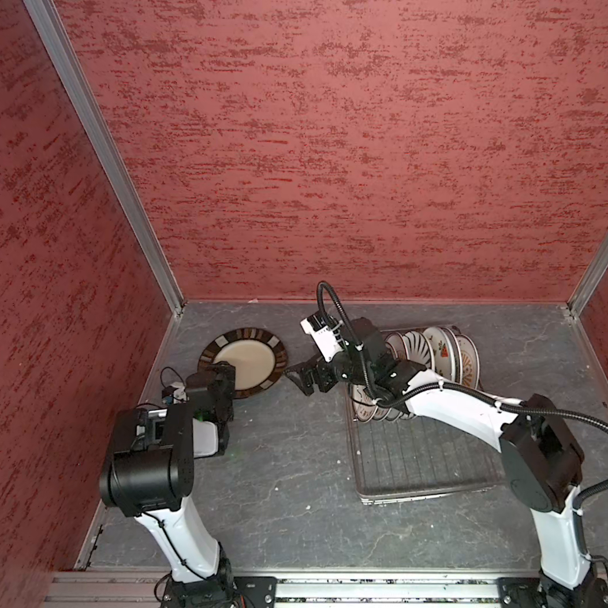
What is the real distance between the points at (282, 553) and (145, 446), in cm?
38.5
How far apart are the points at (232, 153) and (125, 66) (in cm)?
23.7
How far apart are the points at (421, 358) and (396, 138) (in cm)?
47.8
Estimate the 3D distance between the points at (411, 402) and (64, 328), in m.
0.674
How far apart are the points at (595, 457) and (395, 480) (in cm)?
45.8
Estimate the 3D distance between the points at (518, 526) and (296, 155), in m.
0.915
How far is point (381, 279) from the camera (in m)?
1.213
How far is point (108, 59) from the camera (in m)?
0.799
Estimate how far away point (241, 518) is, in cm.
84.8
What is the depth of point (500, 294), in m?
1.263
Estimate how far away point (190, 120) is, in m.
0.879
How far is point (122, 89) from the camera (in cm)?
83.7
